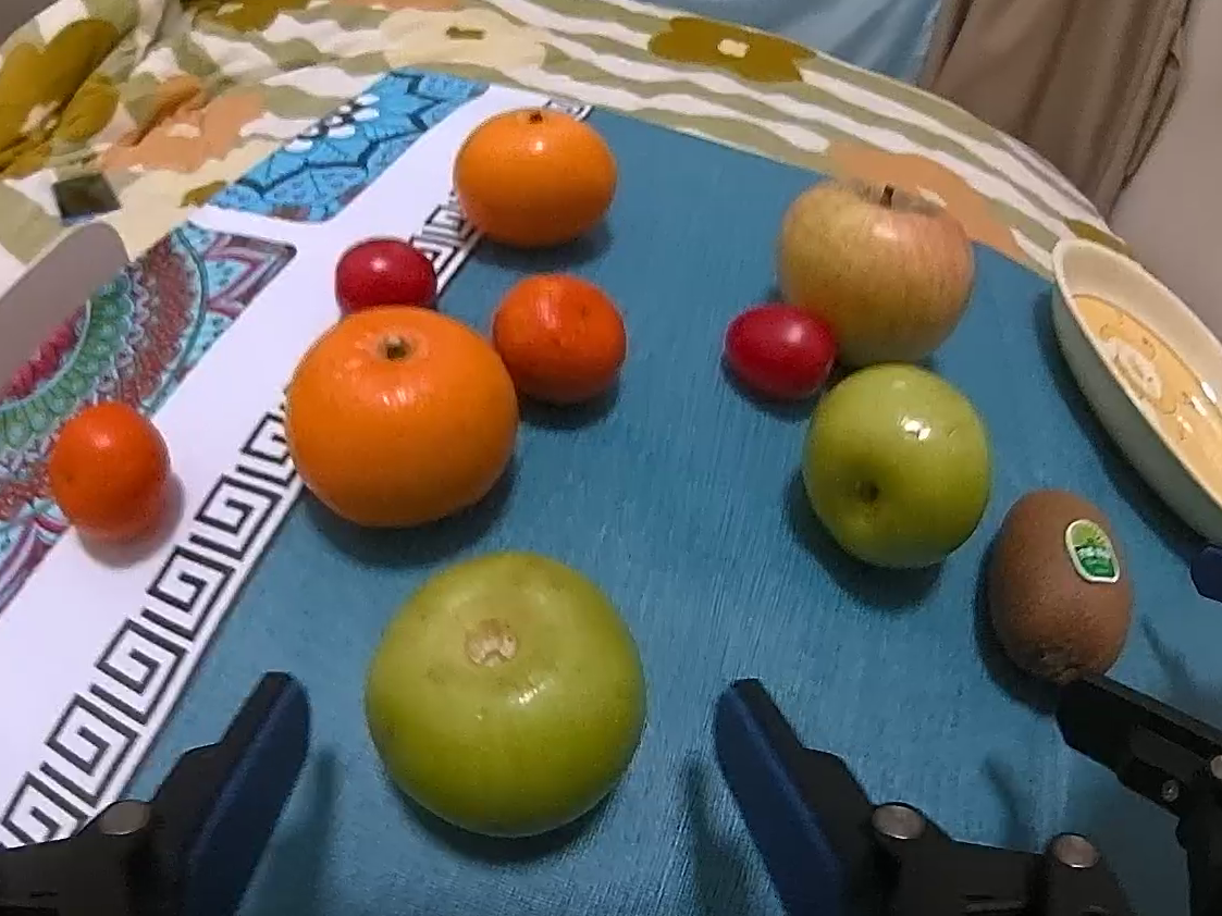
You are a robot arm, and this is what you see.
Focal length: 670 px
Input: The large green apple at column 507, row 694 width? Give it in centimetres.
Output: 4.9 centimetres
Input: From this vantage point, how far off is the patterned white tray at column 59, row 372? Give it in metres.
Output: 0.199 metres
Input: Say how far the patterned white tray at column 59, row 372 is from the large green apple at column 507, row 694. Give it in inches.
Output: 8.1 inches
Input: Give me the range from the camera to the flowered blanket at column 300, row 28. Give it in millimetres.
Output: 832 millimetres
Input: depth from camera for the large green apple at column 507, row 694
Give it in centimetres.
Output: 10.4 centimetres
